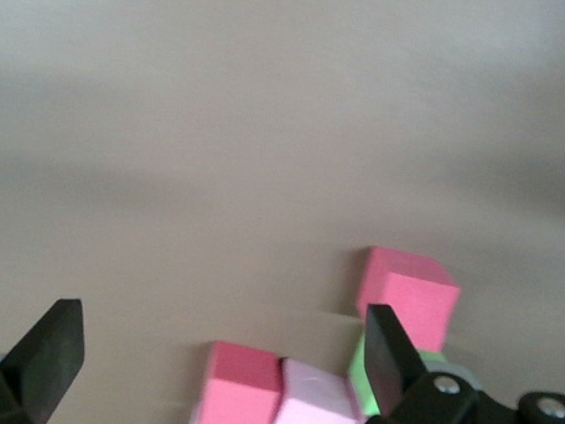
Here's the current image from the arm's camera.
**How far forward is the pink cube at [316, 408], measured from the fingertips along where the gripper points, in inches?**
Something like 8.9 in.

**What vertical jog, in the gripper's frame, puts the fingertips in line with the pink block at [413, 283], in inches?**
You'd move 2.6 in down.

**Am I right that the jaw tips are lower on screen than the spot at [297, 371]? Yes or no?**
No.

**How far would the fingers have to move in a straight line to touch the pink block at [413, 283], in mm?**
That's about 265 mm.

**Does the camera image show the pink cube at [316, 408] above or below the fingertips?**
The pink cube at [316, 408] appears below the fingertips in the camera image.

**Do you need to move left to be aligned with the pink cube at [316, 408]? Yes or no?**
No

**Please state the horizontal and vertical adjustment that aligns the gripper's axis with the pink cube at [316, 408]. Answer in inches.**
It's 2.4 in right and 7.1 in down.

